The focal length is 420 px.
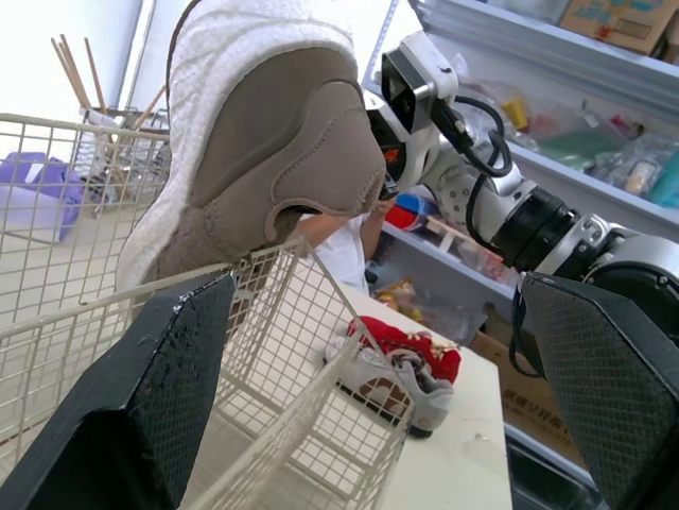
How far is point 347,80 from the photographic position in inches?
8.35

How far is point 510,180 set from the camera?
0.324 meters

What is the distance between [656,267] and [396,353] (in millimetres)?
356

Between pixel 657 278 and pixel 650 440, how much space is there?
0.798ft

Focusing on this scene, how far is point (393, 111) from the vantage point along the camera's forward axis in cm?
29.4

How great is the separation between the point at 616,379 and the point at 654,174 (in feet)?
5.156

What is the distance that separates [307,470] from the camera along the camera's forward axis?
0.369 metres

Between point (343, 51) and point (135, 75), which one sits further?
point (135, 75)

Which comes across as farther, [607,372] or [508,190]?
[508,190]

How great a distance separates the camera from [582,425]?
0.252 ft

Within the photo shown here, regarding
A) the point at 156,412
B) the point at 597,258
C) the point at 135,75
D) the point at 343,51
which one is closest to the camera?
the point at 156,412

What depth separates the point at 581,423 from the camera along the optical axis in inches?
3.04

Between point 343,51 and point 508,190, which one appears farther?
point 508,190

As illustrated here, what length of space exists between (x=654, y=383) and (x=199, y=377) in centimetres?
7.4

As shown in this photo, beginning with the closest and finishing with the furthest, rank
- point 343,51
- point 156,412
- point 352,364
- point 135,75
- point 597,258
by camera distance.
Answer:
point 156,412 → point 343,51 → point 597,258 → point 352,364 → point 135,75

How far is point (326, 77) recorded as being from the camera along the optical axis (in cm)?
20.4

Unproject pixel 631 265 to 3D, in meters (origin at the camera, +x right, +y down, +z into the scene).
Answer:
(0.187, 0.007, 0.266)

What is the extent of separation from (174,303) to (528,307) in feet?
0.262

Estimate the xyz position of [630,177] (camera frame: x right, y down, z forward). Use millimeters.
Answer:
(930, -245, 1332)

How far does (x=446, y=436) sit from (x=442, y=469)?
64mm

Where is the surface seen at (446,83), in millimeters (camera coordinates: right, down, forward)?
(65, -106, 259)

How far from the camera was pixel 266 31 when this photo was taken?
0.646 feet

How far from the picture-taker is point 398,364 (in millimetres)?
496
